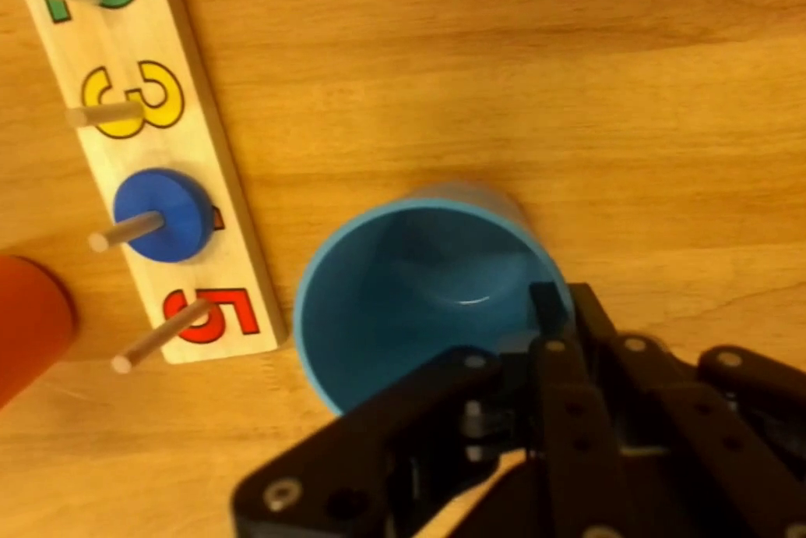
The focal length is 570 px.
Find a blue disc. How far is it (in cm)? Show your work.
Location: (180, 211)
Edges: (139, 171), (191, 257)
Size in the image = √((191 - 139)² + (257 - 171)²) = 100 px
Real size ≈ 3.8 cm
Distance from the camera = focal length × real size / size in the image = 570 × 3.8 / 100 = 21.7 cm
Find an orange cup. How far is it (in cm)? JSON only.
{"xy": [12, 328], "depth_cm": 23.2}
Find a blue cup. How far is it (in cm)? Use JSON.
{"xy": [433, 281], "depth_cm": 23.4}
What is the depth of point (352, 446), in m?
0.093
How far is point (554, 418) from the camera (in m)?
0.094
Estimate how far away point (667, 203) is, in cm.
21.9
